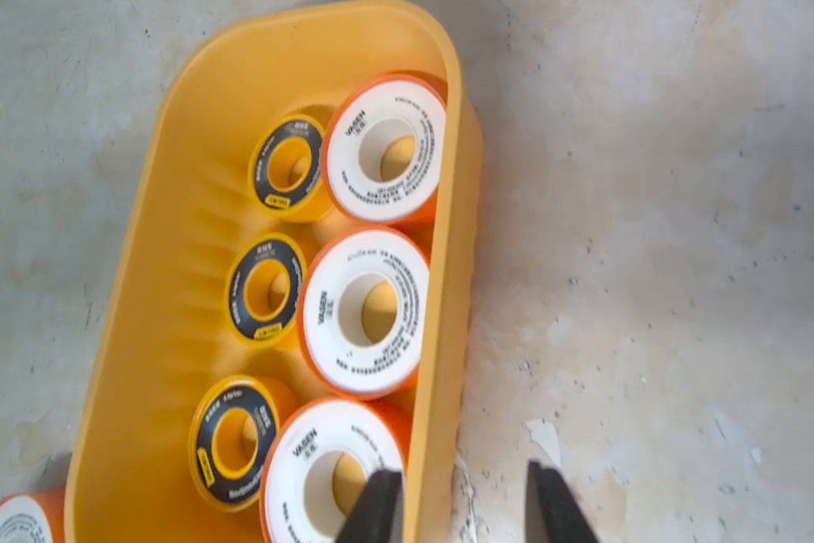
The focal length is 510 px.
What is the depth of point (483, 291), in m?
0.238
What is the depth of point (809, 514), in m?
0.178
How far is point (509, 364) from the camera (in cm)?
22.7
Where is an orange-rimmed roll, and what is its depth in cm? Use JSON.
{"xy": [387, 128], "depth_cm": 24.9}
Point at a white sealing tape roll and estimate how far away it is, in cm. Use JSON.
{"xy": [361, 345], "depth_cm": 22.9}
